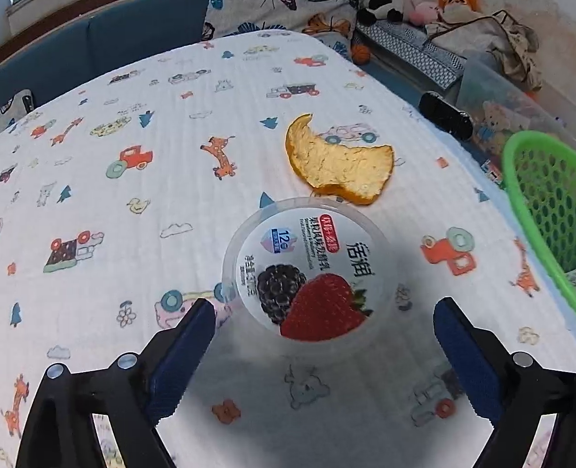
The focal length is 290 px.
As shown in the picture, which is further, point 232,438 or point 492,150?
point 492,150

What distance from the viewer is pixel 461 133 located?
0.68 m

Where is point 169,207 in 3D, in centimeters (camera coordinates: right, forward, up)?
(-8.2, 18.6, 1.7)

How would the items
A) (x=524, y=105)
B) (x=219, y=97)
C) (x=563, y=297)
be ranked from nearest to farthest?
(x=563, y=297) → (x=219, y=97) → (x=524, y=105)

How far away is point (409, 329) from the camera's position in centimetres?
13.9

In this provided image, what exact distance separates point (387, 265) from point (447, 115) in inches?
30.42

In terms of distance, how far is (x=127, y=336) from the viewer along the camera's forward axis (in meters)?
0.14

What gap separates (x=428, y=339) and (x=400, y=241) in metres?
0.06

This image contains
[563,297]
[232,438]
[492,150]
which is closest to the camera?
[232,438]

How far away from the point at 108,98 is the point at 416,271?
0.38 metres

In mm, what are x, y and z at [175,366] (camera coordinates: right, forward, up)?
(-37, 80, -42)

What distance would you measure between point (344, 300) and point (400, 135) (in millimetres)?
170

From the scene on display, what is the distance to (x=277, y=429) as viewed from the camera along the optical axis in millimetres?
113

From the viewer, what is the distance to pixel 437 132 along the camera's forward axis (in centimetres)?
24.0

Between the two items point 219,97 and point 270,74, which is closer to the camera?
point 219,97

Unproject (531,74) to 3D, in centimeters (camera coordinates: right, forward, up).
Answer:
(71.3, 53.1, 47.7)

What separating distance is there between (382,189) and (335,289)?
9.4cm

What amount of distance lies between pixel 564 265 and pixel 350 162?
41.3 cm

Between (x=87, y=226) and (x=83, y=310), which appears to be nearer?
(x=83, y=310)

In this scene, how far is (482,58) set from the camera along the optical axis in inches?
23.31

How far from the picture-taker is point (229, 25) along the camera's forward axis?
0.81 metres

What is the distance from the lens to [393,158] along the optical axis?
0.18 m

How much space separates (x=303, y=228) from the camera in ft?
0.51
